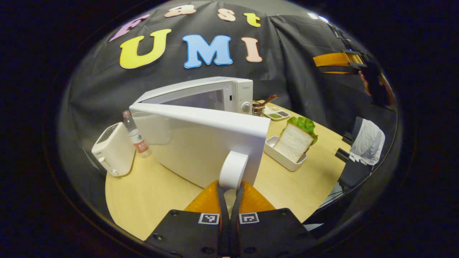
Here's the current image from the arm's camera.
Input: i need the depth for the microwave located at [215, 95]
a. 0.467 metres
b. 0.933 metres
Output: a
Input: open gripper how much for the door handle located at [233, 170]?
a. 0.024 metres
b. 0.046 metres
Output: a
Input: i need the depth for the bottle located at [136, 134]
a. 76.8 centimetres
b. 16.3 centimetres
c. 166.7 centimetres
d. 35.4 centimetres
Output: d
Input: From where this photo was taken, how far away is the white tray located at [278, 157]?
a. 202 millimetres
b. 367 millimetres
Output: b
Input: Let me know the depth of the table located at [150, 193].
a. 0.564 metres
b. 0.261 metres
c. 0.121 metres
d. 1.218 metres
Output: b
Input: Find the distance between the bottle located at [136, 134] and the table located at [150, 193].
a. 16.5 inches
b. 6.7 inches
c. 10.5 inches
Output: c
